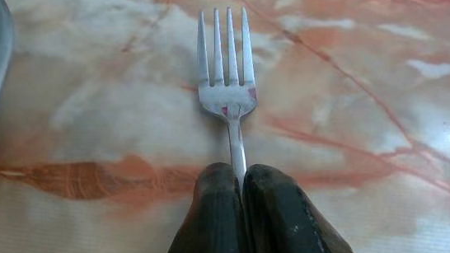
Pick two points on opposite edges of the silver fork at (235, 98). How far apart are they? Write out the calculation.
Actual size ≈ 2.4 cm
Opposite edges: (200, 102), (256, 96)
Apparent size = √((256 - 200)² + (102 - 96)²) = 56 px
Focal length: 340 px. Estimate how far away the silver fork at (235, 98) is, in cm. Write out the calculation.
Distance = focal length · actual size / apparent size = 340 · 2.4 / 56 = 14.6 cm
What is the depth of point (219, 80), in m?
0.14
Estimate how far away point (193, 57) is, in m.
0.15
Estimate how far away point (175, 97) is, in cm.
14.0
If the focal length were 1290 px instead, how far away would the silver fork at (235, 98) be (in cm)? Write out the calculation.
Distance = focal length · actual size / apparent size = 1290 · 2.4 / 56 = 55.3 cm
